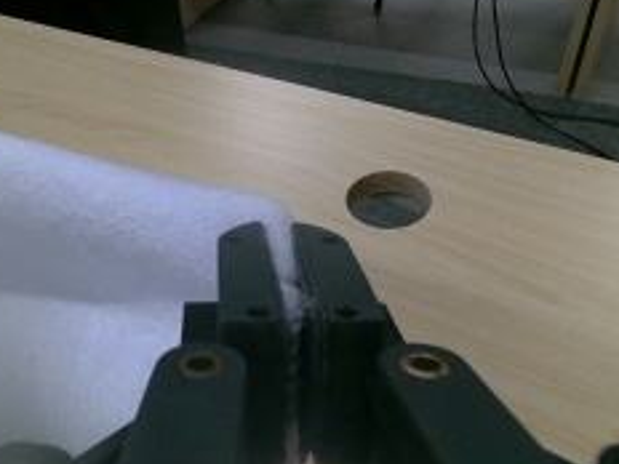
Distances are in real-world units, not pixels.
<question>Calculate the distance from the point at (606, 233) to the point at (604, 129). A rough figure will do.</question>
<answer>~1.2 m.</answer>
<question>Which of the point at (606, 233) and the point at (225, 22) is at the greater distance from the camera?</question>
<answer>The point at (225, 22).</answer>
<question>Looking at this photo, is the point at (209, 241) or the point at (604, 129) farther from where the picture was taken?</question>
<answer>The point at (604, 129).</answer>
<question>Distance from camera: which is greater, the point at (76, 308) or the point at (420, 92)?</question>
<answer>The point at (420, 92).</answer>
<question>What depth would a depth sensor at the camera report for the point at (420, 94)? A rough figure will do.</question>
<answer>~1.5 m.</answer>
